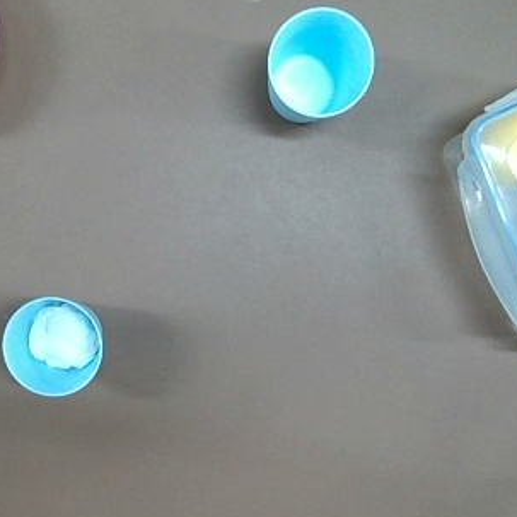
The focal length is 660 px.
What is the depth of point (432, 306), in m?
0.580
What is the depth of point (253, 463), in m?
0.601
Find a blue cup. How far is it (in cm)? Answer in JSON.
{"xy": [323, 48], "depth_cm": 51.8}
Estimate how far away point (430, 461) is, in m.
0.601
